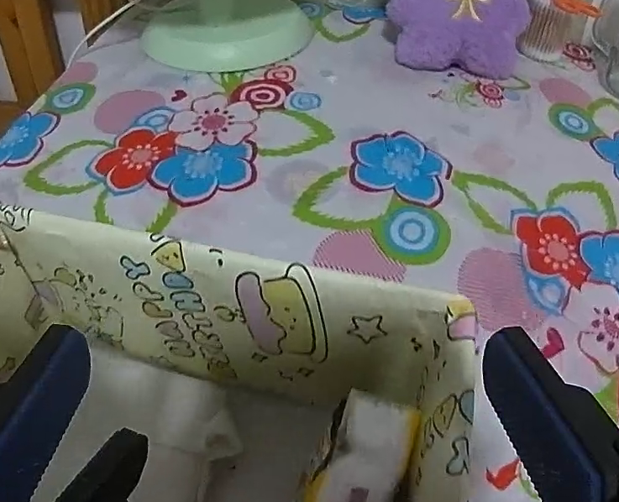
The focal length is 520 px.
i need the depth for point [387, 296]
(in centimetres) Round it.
The camera is 17 centimetres from point [387, 296].
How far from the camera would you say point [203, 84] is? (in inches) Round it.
Maybe 17 inches.
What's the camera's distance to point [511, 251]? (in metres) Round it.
The camera is 0.31 metres from point [511, 251].
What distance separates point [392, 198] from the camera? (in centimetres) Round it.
Depth: 34 centimetres.
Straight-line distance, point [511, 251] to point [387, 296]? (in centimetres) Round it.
I get 17 centimetres.
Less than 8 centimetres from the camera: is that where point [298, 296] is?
no
